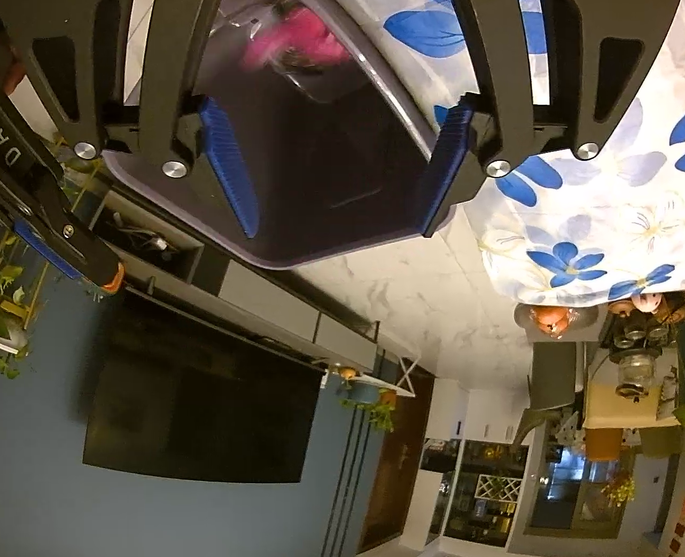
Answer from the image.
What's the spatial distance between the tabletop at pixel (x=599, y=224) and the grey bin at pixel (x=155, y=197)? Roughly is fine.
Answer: Close to 0.4 metres.
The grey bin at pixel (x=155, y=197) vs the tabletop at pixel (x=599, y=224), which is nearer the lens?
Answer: The tabletop, by the look of it.
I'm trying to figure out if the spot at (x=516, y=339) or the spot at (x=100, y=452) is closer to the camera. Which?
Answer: It looks like the spot at (x=100, y=452) is nearer.
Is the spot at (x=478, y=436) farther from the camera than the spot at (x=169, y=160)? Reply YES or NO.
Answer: YES.
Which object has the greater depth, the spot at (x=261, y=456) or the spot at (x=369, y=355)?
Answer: Farther: the spot at (x=369, y=355)
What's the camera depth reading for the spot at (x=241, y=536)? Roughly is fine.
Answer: Its depth is about 1.6 metres.
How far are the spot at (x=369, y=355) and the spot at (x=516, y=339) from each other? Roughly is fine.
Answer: The distance is about 1.1 metres.
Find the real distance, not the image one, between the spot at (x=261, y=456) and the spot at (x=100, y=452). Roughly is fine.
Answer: About 1.0 metres, straight-line.
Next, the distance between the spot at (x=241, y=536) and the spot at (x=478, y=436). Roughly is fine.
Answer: About 3.6 metres, straight-line.
